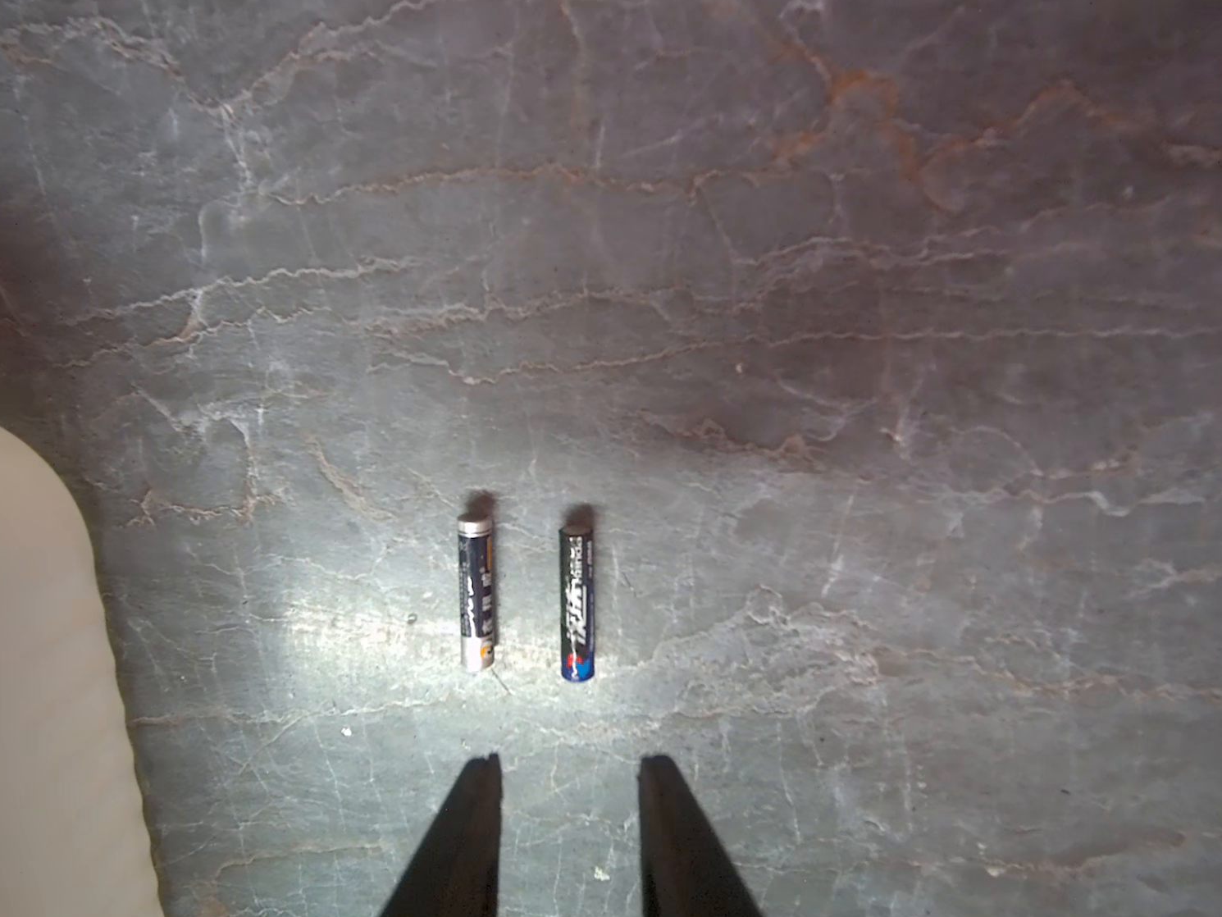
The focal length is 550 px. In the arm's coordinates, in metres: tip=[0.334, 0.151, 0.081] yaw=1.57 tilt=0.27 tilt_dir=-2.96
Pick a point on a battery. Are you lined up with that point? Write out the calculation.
Battery: pixel (475, 526)
Spot straight below the gripper: (574, 622)
Offset right in the picture ≈ -0.027 m
Offset up in the picture ≈ 0.027 m
Picture right, in the arm's axes = (cos(yaw), sin(yaw)) = (cos(1.57), sin(1.57)) = (0.001, 1.000)
Picture up, in the arm's axes = (-sin(yaw), cos(yaw)) = (-1.000, 0.001)
Move = offset right × picture right + offset up × picture up = -0.027 × (0.001, 1.000) + 0.027 × (-1.000, 0.001) = (-0.027, -0.027) m
Target = tip + move = (0.334, 0.151) + (-0.027, -0.027) = (0.307, 0.124) m
Distance to move = √((-0.027)² + (-0.027)²) = 0.038 m
Lined up (within 0.02 m)? 0.038 ≥ 0.02, so no
